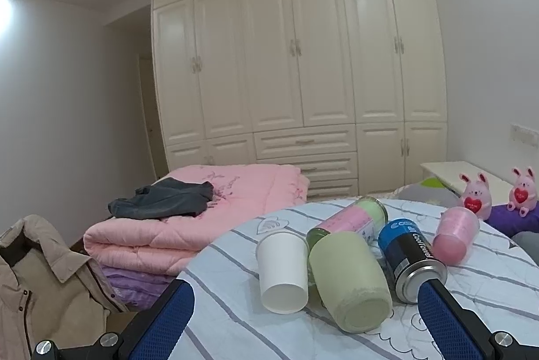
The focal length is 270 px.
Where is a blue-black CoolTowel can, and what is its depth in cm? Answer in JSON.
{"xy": [408, 260], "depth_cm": 28.3}
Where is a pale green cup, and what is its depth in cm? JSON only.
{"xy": [350, 282], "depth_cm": 25.6}
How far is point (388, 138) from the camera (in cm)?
204.3
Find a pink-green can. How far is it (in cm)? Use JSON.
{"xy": [352, 218], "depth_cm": 38.9}
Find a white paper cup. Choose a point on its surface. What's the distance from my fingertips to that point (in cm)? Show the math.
Where the fingertips would meet: at (303, 273), depth ≈ 13.1 cm
White paper cup: at (282, 270), depth ≈ 29.9 cm
Ahead = object depth − fingertip depth = 29.9 − 13.1 = 16.8 cm
Right of the fingertips ≈ -2.5 cm
Down from the fingertips ≈ 4.2 cm
Distance = √(ahead² + right² + down²) = √(16.8² + (-2.5)² + 4.2²) = 17.5 cm
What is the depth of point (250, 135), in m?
2.060
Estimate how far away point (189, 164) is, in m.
2.140
